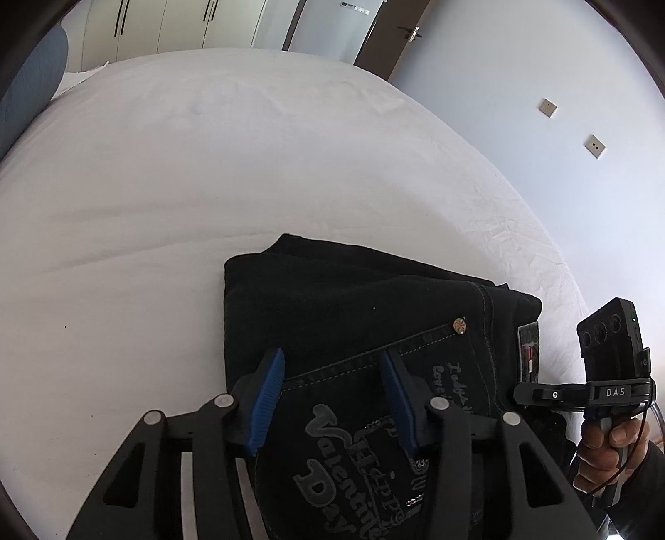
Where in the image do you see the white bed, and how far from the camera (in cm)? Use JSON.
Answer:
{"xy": [208, 165], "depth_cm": 20.3}

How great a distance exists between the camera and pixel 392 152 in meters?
0.328

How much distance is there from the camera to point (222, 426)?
0.064 metres

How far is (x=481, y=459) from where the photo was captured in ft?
0.201

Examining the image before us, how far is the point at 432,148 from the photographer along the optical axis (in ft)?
1.293

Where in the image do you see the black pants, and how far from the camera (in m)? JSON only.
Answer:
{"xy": [353, 315], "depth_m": 0.137}

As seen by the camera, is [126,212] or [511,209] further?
[511,209]

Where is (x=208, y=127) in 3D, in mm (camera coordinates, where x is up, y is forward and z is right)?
(191, 240, -149)

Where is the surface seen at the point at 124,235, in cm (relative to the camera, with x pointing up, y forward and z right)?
(3.7, 13.9, -15.2)

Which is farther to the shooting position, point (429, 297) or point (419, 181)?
point (419, 181)

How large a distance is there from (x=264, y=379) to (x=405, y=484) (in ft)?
0.282

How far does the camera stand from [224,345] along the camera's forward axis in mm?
125

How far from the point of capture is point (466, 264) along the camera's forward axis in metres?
0.237

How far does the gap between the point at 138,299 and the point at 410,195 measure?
0.920 feet

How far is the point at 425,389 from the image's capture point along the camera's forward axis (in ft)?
0.286

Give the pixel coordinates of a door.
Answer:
(391, 37)

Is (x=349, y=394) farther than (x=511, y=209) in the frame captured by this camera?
No

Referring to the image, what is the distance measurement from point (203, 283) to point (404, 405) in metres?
0.130

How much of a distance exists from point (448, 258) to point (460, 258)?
0.019 metres
